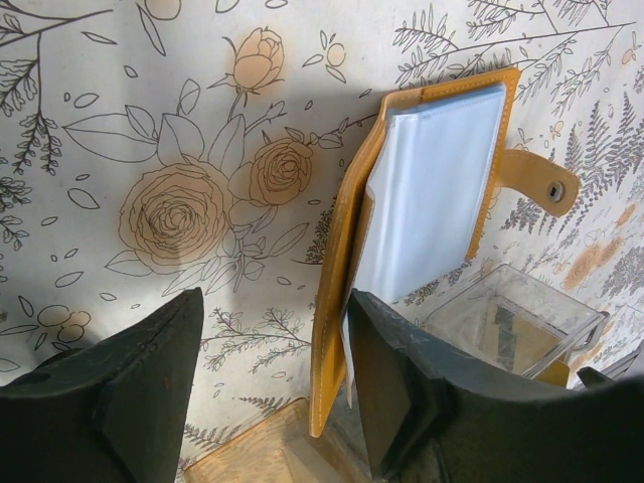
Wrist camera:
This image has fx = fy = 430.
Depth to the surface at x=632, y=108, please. 295 millimetres.
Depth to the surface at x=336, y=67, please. 151 millimetres.
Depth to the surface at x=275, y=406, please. 229 millimetres.
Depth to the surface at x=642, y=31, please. 255 millimetres.
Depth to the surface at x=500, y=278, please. 302 millimetres.
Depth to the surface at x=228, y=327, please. 181 millimetres.
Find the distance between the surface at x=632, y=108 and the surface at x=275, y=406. 291 millimetres.
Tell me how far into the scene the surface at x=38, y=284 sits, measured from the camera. 125 millimetres.
